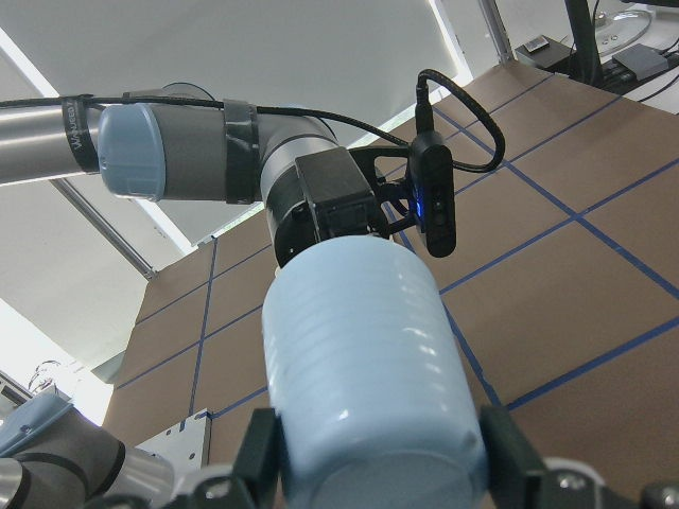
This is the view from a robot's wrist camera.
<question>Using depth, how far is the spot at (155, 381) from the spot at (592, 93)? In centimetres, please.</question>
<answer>105.5 cm</answer>
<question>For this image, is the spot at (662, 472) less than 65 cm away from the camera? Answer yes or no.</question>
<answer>Yes</answer>
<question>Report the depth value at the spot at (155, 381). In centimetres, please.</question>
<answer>102.5 cm</answer>
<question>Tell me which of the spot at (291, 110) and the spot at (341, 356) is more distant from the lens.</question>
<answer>The spot at (291, 110)</answer>
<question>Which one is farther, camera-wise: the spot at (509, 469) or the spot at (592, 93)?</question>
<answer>The spot at (592, 93)</answer>
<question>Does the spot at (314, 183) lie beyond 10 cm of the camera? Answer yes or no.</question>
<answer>Yes</answer>
